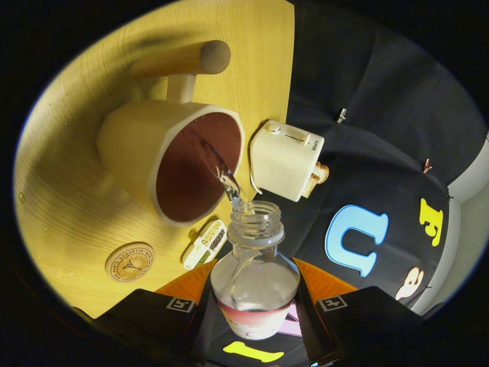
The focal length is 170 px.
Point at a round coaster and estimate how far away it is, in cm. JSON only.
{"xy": [129, 262], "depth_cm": 15.4}
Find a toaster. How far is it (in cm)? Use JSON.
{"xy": [284, 159], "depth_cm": 36.1}
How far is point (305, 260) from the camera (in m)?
0.549
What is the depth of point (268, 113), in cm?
42.4
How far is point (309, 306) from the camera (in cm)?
6.6
